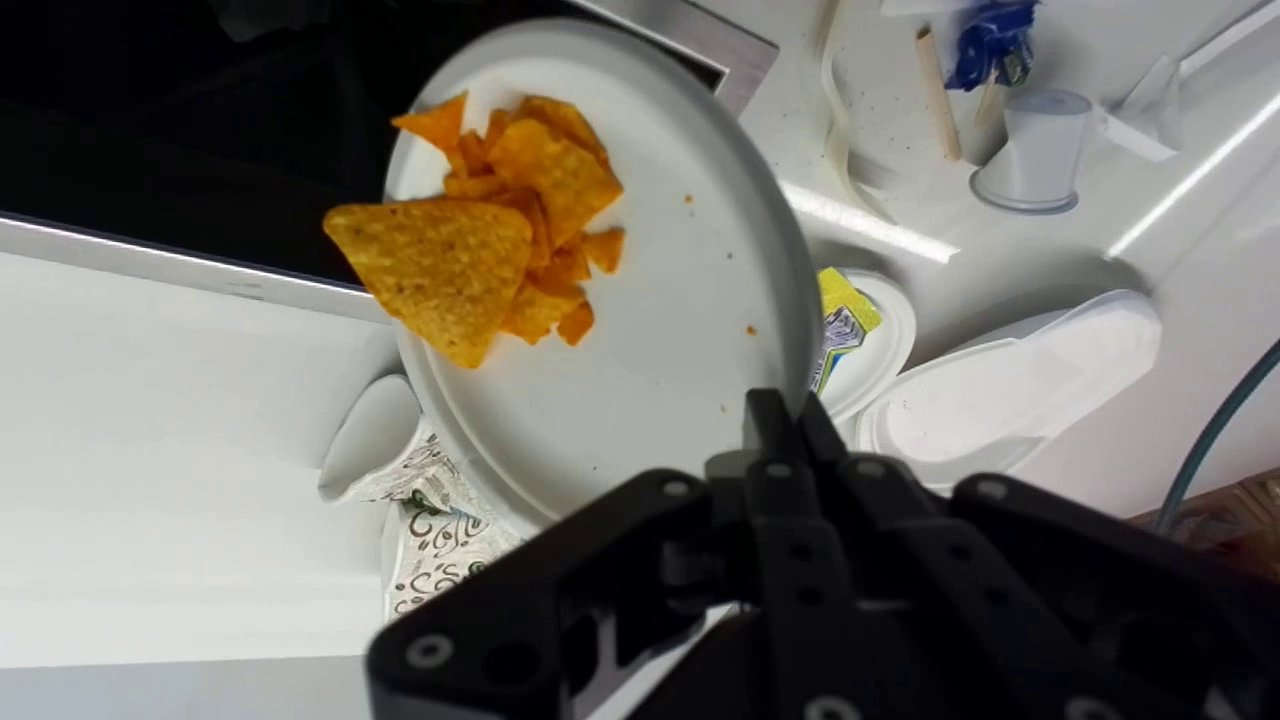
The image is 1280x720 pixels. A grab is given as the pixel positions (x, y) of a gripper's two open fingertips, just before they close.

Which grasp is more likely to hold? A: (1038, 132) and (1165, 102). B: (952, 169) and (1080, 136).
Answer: B

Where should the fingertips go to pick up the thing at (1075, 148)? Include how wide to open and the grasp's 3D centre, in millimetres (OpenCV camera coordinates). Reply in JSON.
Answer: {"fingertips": [[983, 217], [1063, 48]], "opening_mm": 88, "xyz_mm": [178, -105, 348]}

